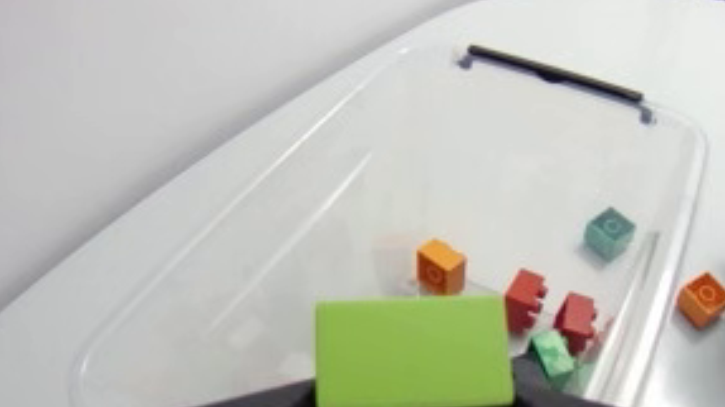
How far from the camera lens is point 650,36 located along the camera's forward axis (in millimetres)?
692

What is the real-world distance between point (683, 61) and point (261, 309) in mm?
633

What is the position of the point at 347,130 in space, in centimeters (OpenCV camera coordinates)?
(-0.8, -3.9, 30.4)

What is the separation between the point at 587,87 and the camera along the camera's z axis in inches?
11.45

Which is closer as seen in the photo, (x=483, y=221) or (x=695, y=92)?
(x=483, y=221)

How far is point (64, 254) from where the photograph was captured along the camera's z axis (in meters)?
0.501

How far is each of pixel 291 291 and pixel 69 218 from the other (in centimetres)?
31.3

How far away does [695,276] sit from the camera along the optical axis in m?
0.403

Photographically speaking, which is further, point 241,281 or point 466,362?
point 241,281

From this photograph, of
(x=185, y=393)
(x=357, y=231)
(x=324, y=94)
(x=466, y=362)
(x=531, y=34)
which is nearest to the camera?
(x=466, y=362)

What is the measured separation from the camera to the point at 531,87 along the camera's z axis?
0.310 m

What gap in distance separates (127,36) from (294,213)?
29.2 cm

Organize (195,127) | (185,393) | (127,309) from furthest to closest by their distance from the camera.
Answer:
(195,127) > (185,393) > (127,309)

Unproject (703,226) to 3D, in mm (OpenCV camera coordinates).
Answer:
(299, 17, 441)

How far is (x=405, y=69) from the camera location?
333mm

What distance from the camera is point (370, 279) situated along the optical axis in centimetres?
36.3

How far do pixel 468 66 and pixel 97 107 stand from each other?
33.2 cm

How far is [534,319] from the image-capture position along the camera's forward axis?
375 mm

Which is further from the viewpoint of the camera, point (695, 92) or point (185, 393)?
point (695, 92)

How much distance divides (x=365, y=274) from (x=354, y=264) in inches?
0.63

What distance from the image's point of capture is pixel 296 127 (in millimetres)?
591

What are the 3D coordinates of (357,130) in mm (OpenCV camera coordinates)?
(-3, -40, 311)

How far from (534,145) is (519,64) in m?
0.053
